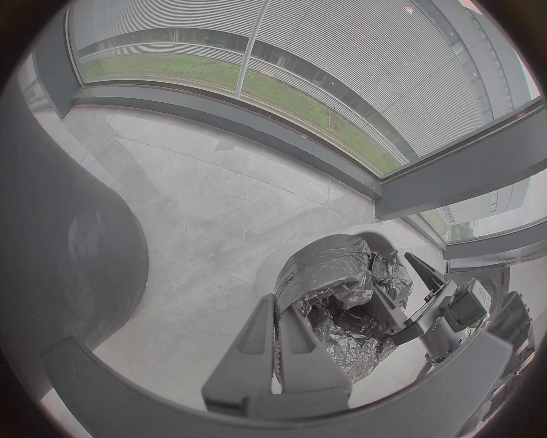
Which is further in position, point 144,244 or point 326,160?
point 326,160

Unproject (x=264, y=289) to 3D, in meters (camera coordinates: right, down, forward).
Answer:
(-0.023, 0.165, 0.333)

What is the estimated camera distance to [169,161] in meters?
0.311

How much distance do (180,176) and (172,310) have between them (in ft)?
1.017

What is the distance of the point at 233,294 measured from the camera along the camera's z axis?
31.0 cm

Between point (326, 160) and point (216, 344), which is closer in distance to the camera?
point (216, 344)

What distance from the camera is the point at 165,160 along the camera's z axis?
12.07 inches

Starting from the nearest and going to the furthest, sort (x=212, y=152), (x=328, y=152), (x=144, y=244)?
(x=144, y=244), (x=212, y=152), (x=328, y=152)

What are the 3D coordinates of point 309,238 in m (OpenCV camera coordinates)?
(0.100, 0.052, 0.410)

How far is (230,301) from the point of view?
0.996 feet

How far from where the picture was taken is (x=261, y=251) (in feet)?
1.158

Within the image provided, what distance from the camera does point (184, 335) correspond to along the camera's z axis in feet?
0.821

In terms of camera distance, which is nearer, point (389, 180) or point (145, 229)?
point (145, 229)

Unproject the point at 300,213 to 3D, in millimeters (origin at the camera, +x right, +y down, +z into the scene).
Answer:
(75, -21, 415)

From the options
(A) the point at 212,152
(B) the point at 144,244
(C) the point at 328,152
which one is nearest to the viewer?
(B) the point at 144,244

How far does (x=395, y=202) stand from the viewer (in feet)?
1.523

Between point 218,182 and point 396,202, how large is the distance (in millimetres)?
616

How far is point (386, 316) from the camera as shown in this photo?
111 millimetres

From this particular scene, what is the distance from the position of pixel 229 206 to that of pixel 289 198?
0.548ft

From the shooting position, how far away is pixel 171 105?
0.970ft

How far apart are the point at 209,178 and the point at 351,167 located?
1.537ft

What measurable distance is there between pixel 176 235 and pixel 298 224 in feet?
1.005

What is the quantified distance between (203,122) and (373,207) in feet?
2.272
